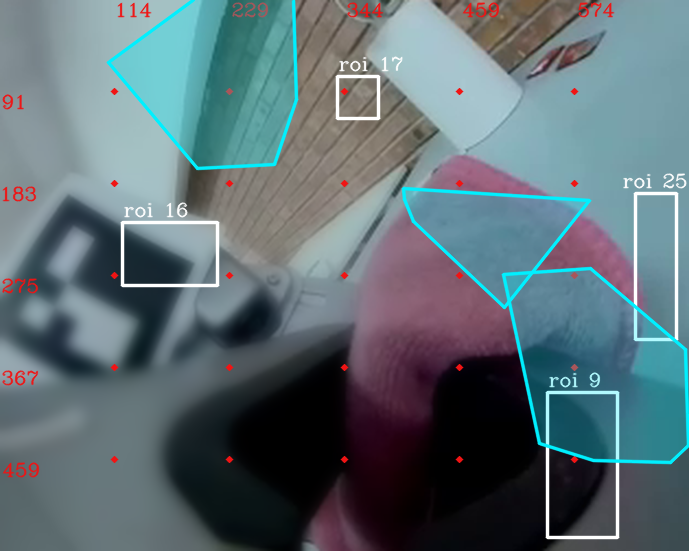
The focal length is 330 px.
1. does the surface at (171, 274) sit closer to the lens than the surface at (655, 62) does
Yes
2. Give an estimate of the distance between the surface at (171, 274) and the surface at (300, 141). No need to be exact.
102 cm
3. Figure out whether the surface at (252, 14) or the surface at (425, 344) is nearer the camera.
The surface at (425, 344)
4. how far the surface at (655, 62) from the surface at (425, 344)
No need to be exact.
31 cm
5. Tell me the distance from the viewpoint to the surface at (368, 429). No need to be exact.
9 cm
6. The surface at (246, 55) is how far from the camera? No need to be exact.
84 cm
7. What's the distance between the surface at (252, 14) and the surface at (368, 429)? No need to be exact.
100 cm
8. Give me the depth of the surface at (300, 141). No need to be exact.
102 cm
